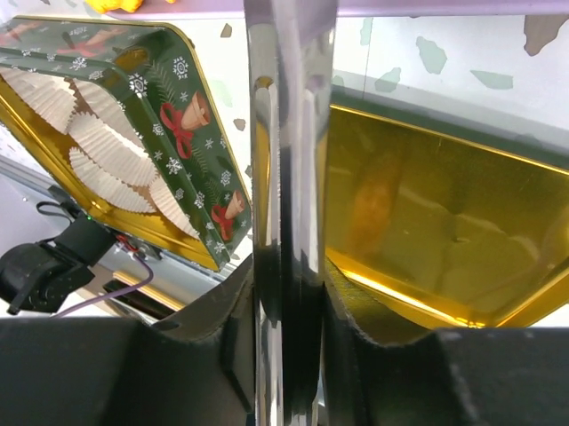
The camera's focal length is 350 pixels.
Operator: The spot at (249, 408) and the spot at (359, 108): distance (centimeters)? Roughly is fine. Reply in plain English.
Robot: Around 13 centimetres, point to point.
Operator: Please tell me the depth of the spot at (213, 101) as seen from the camera. Give it in centimeters. Roughly is fine. Reply in plain English.
Robot: It's about 21 centimetres away.
Operator: Looking at this photo, is the spot at (546, 391) farther from the camera than the spot at (376, 103)?
Robot: No
Operator: What's the range from the camera to the spot at (249, 408) (centimeters)? Roughly is fine. Reply in plain English.
Robot: Somewhere near 10 centimetres.
